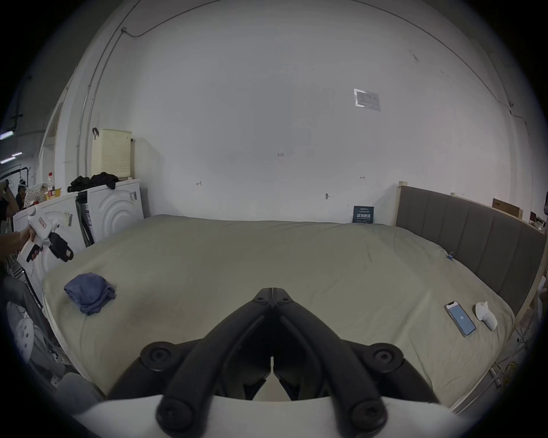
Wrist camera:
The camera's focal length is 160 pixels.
(1) From where this photo was taken, how far away is pixel x=332, y=90, in millimetres? No need to be exact. Write numbers in words.
Solution: Nine hundred millimetres
(2) From where this photo was taken, how far away is pixel x=404, y=143, in millimetres? No need to be exact. Write numbers in words.
Solution: Nine hundred thirty-five millimetres
(3) From where this photo was taken, how far away is pixel x=159, y=158, in millimetres? No need to be exact. Write numbers in words.
Solution: One thousand one hundred forty-four millimetres
